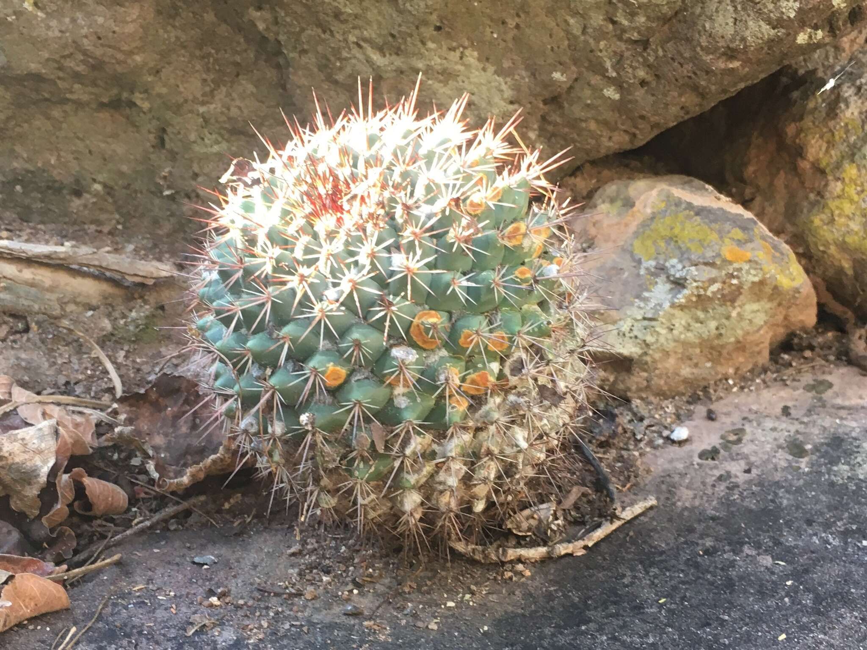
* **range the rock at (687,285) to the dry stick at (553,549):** 112 mm.
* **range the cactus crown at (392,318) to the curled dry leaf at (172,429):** 107 mm.
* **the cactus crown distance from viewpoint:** 243 mm.
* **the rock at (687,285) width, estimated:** 81 mm.
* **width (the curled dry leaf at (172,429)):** 26 mm.
